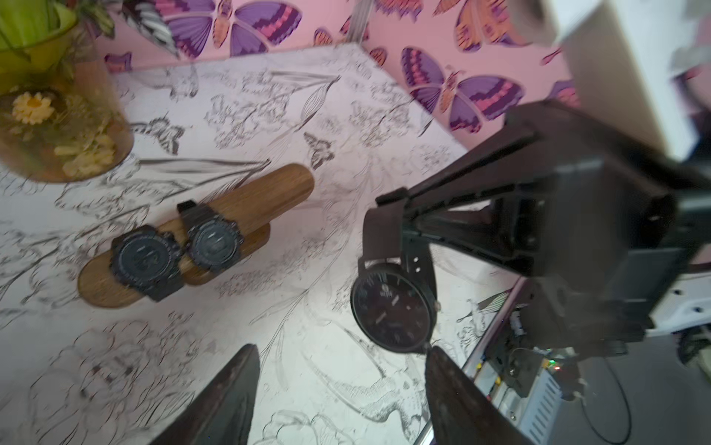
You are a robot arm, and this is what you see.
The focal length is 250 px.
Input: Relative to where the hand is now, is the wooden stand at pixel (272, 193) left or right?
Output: In this image, the wooden stand at pixel (272, 193) sits on the gripper's left.
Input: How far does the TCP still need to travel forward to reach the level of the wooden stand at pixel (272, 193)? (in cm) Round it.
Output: Moving straight along its axis, the tool tip reaches the level of the wooden stand at pixel (272, 193) after 23 cm.
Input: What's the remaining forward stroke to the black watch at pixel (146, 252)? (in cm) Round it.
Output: Depth-wise, along the approach, the black watch at pixel (146, 252) lies in front of the fingers by 13 cm.
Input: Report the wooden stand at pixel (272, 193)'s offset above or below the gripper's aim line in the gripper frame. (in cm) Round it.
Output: The gripper's vertical error to the wooden stand at pixel (272, 193), expressed in its own frame, is 3 cm down.
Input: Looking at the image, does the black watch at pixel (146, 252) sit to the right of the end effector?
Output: no
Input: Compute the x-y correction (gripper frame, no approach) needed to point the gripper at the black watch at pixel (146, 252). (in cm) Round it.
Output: To center the black watch at pixel (146, 252) on the tool axis, the gripper moves 18 cm left and 4 cm down.
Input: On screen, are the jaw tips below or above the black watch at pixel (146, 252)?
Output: In the picture, the jaw tips are below the black watch at pixel (146, 252).
